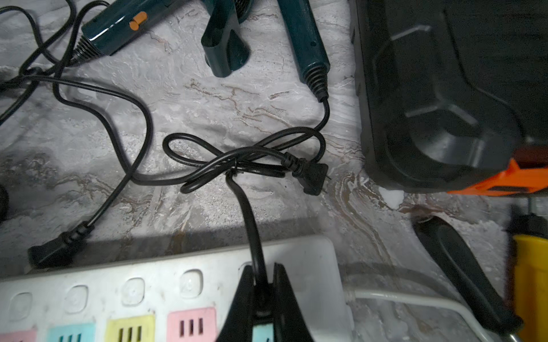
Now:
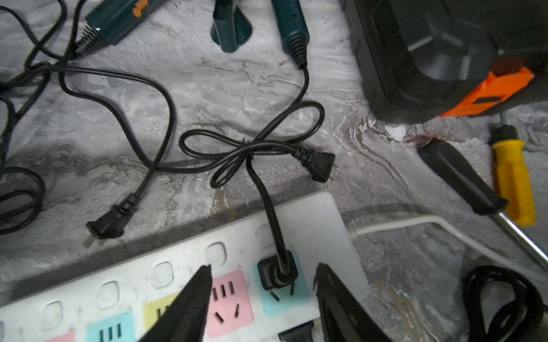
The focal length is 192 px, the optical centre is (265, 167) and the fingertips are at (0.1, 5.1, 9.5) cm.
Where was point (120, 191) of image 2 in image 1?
[81, 213]
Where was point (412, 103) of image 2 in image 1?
[405, 178]
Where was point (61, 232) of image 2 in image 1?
[16, 246]
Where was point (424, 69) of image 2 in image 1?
[421, 145]
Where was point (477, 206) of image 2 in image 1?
[482, 317]
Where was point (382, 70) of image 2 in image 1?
[376, 128]
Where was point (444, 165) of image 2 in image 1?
[443, 254]
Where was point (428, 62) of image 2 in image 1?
[427, 138]
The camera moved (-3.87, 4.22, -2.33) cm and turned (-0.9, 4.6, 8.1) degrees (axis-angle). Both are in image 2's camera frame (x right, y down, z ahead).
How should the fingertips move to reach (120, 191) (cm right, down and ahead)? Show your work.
Same point in image 1: (81, 213)
Lens distortion: small
With the camera's turn undone = (81, 213) rotated by (0.9, -4.6, -8.1) degrees = (59, 242)
Disparity in x = 59 - 120 = -61 px
Pixels from centre = 59 - 265 = -206 px
Depth = (focal length * move right - pixels from centre * move ahead) / disparity = (192 * (-3.87) - (-206) * (-2.33)) / (-61) = (-743.04 - 479.98) / (-61) = -1223.02 / (-61) = 20.0 cm
Right of the camera = (x - centre x) * depth / focal length = (120 - 265) * 20.0 / 192 = -15.1 cm
Down from the camera = (y - centre y) * depth / focal length = (191 - 167) * 20.0 / 192 = 2.5 cm
From the fingertips = (right, down, depth) - fingertips = (-15.1, 2.5, 20.0) - (0.1, 5.1, 9.5) = (-15.2, -2.6, 10.5) cm
Would the fingertips close on that exact spot? no
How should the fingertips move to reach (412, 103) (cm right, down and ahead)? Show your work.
Same point in image 1: (405, 178)
Lens distortion: small, but non-square pixels can throw off triangulation
Depth ≈ 15.9 cm
Right of the camera ≈ 12.2 cm
Down from the camera ≈ -5.0 cm
From the fingertips = (right, down, depth) - fingertips = (12.2, -5.0, 15.9) - (0.1, 5.1, 9.5) = (12.1, -10.1, 6.4) cm
Would the fingertips close on that exact spot? no
